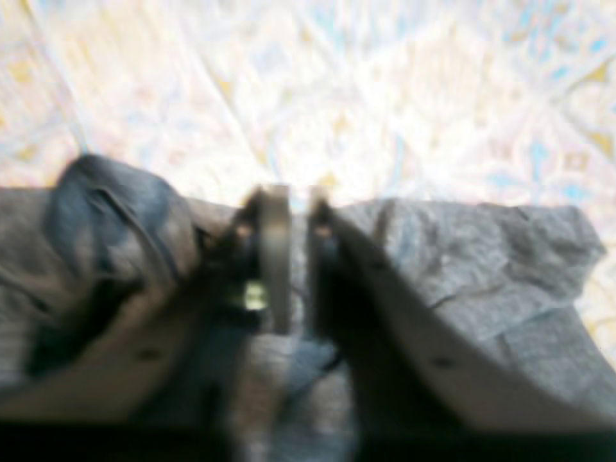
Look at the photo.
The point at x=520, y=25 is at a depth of 0.254 m.
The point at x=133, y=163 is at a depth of 0.222 m.
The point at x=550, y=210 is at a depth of 0.200 m.
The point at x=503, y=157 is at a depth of 0.218 m.
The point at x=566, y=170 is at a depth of 0.215 m.
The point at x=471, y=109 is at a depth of 0.230 m.
